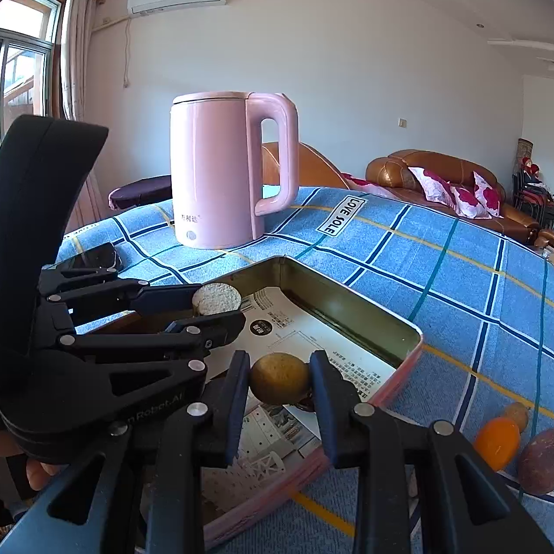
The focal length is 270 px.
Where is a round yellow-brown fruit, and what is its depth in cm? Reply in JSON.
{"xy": [280, 379], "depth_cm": 10.7}
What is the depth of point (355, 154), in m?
2.19
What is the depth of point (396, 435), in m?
0.06
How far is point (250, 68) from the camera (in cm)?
160.1
